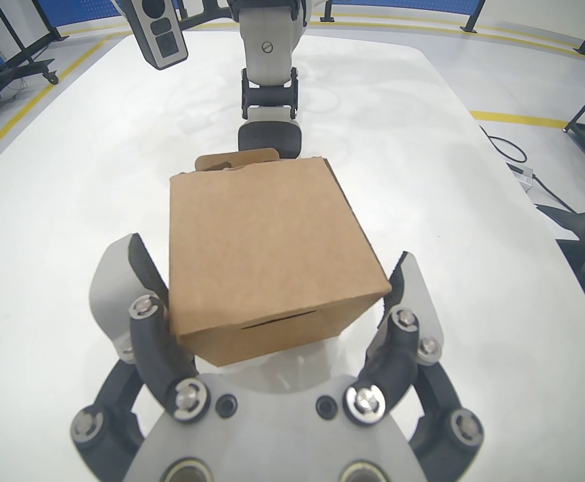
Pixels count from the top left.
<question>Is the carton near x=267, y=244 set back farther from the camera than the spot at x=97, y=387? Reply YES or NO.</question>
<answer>NO</answer>
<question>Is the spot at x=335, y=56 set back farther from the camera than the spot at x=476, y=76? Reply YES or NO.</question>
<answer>NO</answer>
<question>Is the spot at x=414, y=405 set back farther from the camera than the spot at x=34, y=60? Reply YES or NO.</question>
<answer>NO</answer>
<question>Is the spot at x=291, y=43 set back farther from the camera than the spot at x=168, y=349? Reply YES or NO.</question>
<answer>YES</answer>
